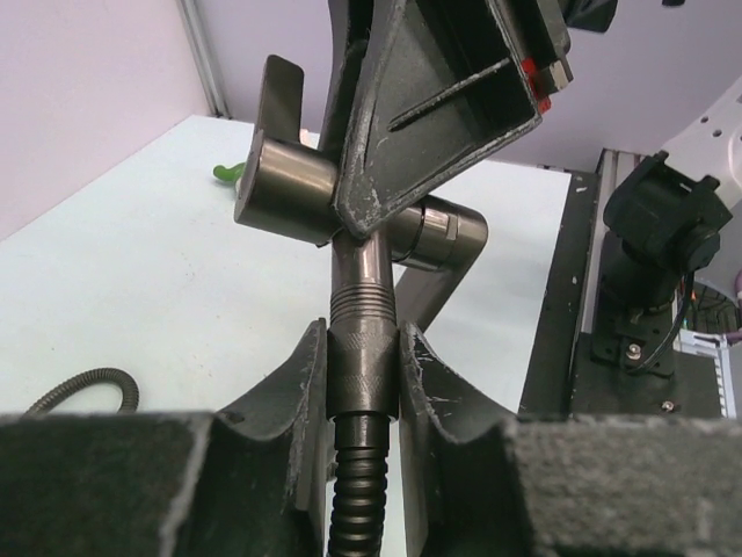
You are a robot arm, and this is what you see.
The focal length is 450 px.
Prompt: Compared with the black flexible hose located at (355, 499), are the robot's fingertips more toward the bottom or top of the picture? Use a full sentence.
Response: The robot's fingertips are closer to the top edge than the black flexible hose located at (355, 499).

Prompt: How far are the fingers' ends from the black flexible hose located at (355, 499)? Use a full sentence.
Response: The Euclidean distance from the gripper fingertips to the black flexible hose located at (355, 499) is 5 cm.

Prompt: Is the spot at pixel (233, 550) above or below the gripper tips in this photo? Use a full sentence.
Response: In the photo, the spot at pixel (233, 550) is below the gripper tips.

